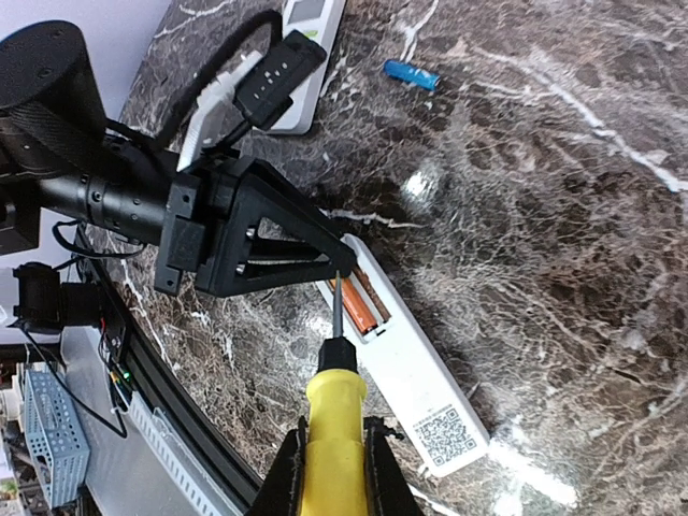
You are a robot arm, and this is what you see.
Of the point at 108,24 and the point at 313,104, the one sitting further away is the point at 108,24.
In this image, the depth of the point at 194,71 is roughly 37 cm.
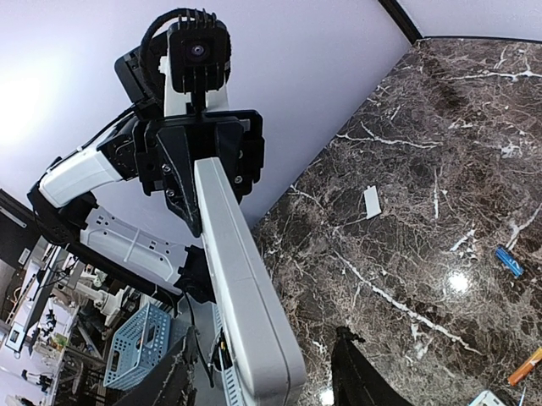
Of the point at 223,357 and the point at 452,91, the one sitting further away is the point at 223,357.
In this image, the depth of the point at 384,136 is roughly 51 cm.
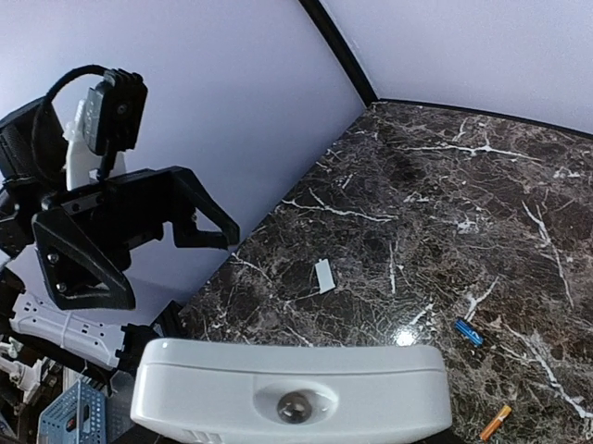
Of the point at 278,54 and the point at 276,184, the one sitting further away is the point at 276,184.
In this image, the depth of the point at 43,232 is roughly 15 cm.
